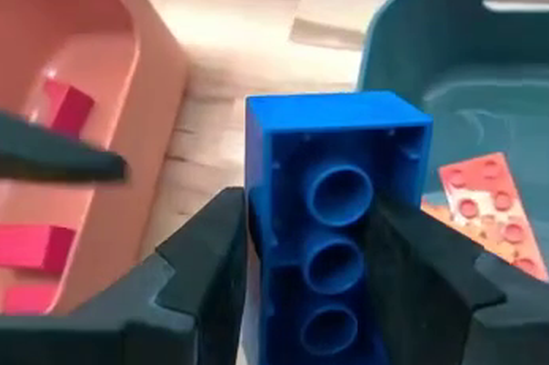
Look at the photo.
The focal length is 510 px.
- If the blue block at (336,144) were pushed directly away from the orange block at (488,215), would it move to the left or right in the image?
(A) left
(B) right
- (A) left
- If a depth image from this camera shows near things brighter, would the blue block at (336,144) appear darker than the orange block at (488,215)?
(A) yes
(B) no
- (B) no
- If the arm on the image's left takes whichever of the two is further left, which does it take, the orange block at (488,215) or the blue block at (336,144)?
(A) the orange block
(B) the blue block
- (B) the blue block
- Taking x to grow rightward, would the offset dx = x_centre - x_object for the orange-red block at (30,247) be negative or positive?
(A) positive
(B) negative
- (A) positive
- To reach the orange bin at (27,38) from the image centre, should the gripper move away from or towards the image's right edge?
(A) away from
(B) towards
- (A) away from
- Do you agree or disagree: the gripper isn't to the left of the orange-red block at (30,247) in the wrist camera image.
(A) agree
(B) disagree
- (A) agree
